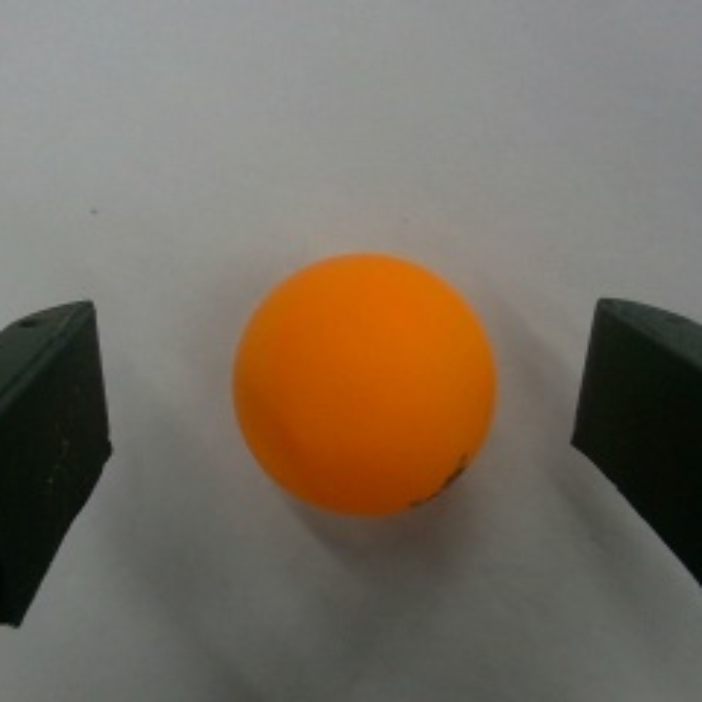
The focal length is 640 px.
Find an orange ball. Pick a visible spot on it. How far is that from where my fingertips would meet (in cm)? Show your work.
Where the fingertips would meet: at (347, 399), depth: about 11.2 cm
Orange ball: at (361, 384), depth: about 8.6 cm
Forward = object depth - fingertip depth = 8.6 - 11.2 = -2.6 cm
Right of the fingertips: about 0.0 cm
Down from the fingertips: about -0.4 cm
Total distance = sqrt(forward^2 + right^2 + down^2) = sqrt((-2.6)^2 + 0.0^2 + (-0.4)^2) = 2.6 cm
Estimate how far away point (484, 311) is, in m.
0.12
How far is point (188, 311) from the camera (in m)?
0.12
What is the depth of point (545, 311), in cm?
11.5
